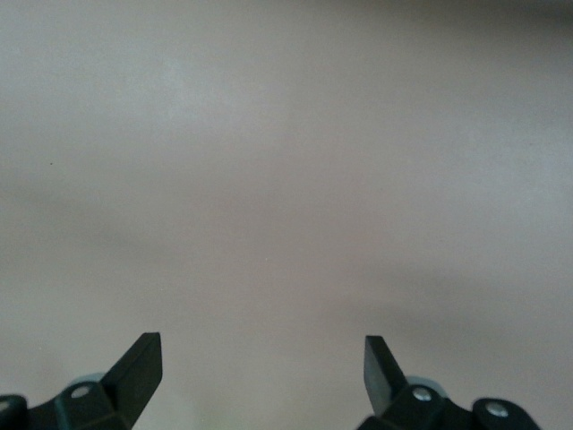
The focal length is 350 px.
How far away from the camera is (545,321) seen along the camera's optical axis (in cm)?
56.5

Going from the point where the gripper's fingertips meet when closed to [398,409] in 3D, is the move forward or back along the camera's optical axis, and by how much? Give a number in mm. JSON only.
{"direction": "back", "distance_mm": 64}

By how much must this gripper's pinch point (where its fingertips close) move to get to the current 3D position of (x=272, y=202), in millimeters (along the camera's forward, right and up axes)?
(405, -16, 83)

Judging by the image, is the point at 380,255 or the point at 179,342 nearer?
the point at 380,255

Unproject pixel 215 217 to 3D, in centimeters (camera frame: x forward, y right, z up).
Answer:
(58.1, -12.3, -0.1)

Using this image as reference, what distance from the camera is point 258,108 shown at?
0.546m

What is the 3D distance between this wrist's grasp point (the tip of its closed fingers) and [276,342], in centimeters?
47.6

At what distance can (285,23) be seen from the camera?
20.55 inches

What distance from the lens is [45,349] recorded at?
0.651m

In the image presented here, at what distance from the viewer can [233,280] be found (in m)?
0.597

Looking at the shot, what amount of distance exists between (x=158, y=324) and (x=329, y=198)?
0.382m

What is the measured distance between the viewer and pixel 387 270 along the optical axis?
572 millimetres

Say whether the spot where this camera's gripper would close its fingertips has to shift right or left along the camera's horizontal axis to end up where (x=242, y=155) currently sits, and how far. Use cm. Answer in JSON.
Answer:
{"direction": "left", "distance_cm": 6.4}

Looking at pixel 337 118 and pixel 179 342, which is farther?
pixel 179 342

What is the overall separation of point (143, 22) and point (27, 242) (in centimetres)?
43.3

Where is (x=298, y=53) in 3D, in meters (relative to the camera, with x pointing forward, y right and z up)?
(0.528, 0.015, 0.249)

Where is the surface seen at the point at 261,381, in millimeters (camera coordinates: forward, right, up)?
(625, -49, -299)

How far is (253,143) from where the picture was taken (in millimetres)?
556

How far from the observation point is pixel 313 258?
0.579 m

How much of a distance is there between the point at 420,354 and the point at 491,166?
13.08 inches

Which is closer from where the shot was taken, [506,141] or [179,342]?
[506,141]

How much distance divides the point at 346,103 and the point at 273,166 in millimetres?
150

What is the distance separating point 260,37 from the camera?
528 mm

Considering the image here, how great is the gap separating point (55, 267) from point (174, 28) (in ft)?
1.523

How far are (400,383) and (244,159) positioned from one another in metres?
0.483
